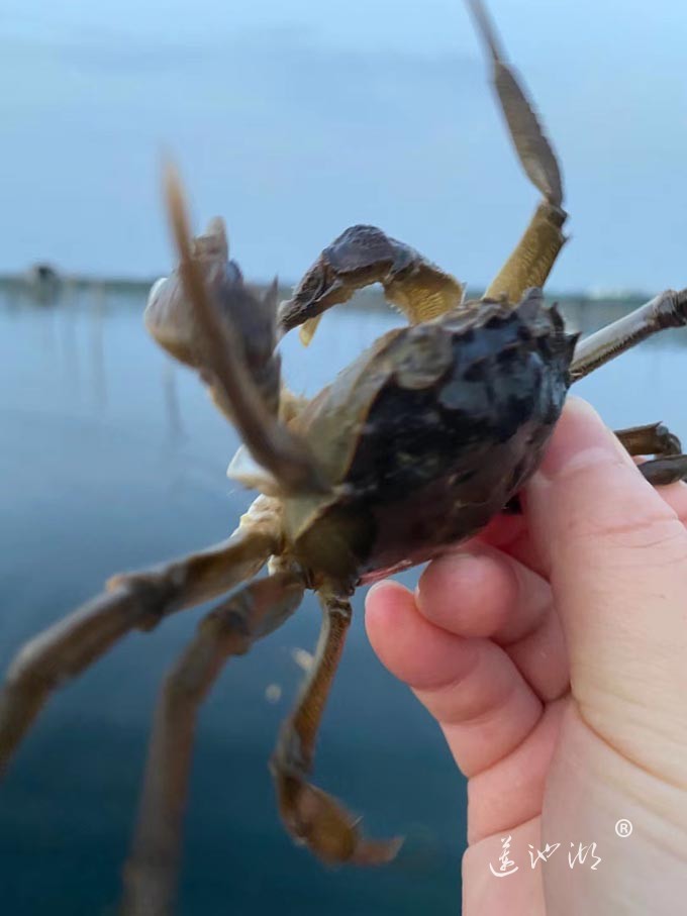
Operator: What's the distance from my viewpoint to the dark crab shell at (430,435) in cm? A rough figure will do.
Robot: Along the camera's viewing axis, the dark crab shell at (430,435) is 20cm out.
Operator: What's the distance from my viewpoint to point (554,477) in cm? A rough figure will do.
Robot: Along the camera's viewing axis, point (554,477) is 22cm out.
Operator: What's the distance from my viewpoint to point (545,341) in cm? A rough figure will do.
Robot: Along the camera's viewing axis, point (545,341) is 21cm out.
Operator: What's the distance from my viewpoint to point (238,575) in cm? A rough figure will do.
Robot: Along the camera's viewing axis, point (238,575) is 21cm out.
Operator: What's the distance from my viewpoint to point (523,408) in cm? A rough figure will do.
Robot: Along the camera's viewing axis, point (523,408) is 20cm out.
